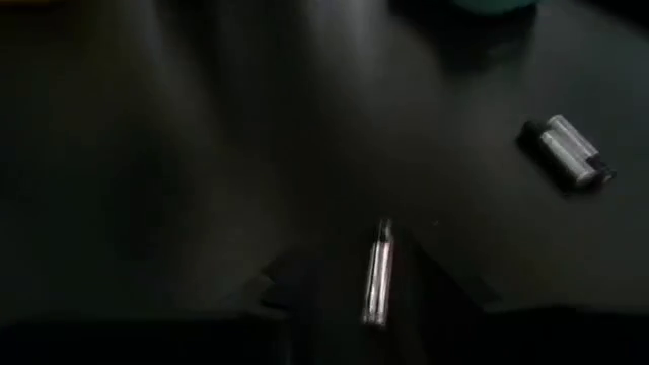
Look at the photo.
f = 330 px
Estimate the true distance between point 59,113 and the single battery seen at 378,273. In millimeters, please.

220

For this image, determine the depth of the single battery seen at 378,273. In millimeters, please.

135

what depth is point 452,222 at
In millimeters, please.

152

